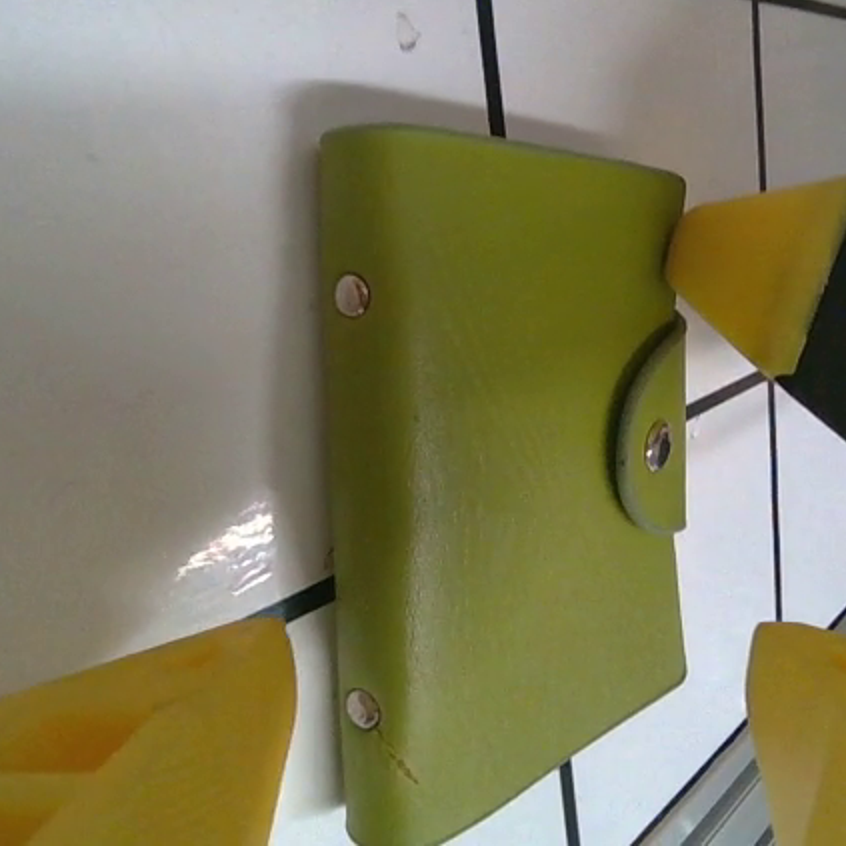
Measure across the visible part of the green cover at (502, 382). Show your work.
Actual size: about 10.8 cm
Endpoints: (501, 140), (504, 802)
Size in the image = sqrt((504 - 501)^2 + (802 - 140)^2) = 662 px
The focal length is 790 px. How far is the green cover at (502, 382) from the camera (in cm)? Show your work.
Distance = focal length * actual size / size in the image = 790 * 10.8 / 662 = 12.9 cm
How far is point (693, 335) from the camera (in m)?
0.192
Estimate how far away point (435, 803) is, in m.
0.120
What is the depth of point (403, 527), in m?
0.112
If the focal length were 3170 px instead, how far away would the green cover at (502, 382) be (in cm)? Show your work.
Distance = focal length * actual size / size in the image = 3170 * 10.8 / 662 = 51.7 cm
